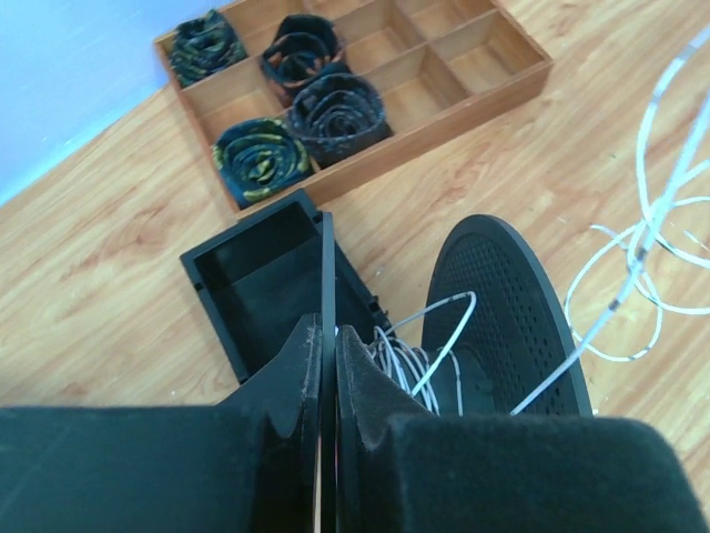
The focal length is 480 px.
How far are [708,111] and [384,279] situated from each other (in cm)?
37.2

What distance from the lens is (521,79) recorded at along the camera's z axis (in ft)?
1.57

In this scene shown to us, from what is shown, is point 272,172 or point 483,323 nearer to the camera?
point 483,323

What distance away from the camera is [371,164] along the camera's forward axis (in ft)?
1.55

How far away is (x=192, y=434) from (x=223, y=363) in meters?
0.43

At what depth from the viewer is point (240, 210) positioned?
0.44 metres

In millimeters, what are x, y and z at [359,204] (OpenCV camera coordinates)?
(4, -62, 489)

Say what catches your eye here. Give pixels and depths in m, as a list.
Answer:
- open black box [259, 278]: 0.464 m

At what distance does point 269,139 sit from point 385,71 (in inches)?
5.77

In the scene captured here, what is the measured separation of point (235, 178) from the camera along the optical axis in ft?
1.45

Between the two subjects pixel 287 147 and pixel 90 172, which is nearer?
pixel 287 147

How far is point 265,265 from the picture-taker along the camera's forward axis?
46.8 centimetres

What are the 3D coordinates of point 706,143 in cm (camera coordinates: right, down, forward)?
(34.7, -12.1, 48.7)

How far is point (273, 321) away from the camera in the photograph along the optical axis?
44.8cm

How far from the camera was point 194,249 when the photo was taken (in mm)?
396

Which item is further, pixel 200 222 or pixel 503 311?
pixel 200 222

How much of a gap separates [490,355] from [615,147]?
393 millimetres

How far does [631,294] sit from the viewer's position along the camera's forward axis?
1.433ft
